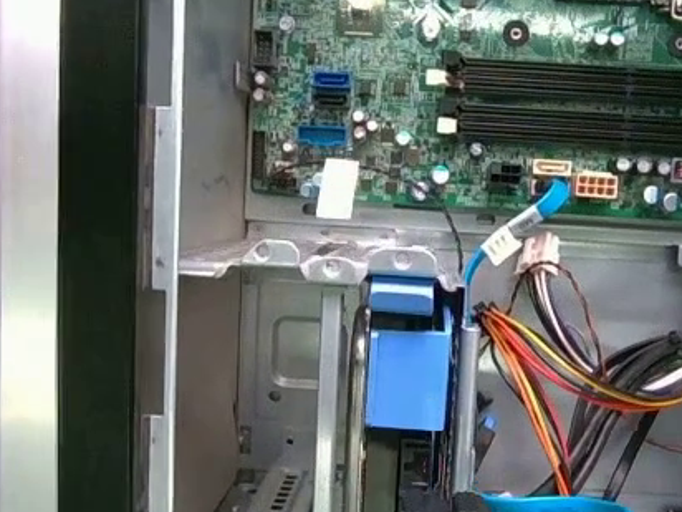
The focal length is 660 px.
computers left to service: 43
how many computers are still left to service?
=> there are 43 computers left to service.
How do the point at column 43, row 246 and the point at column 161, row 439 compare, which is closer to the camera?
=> The point at column 161, row 439, it seems.
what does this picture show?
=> it's a look inside an open computer case, with a green circuit board at the top, a blue plastic piece in a metal bay below it, and bundled cables on the right.
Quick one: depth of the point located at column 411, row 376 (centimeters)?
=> It's about 17.1 centimeters away.
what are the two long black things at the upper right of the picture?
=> they're memory slots on the motherboard.
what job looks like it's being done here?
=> working on a desktop computer's insides
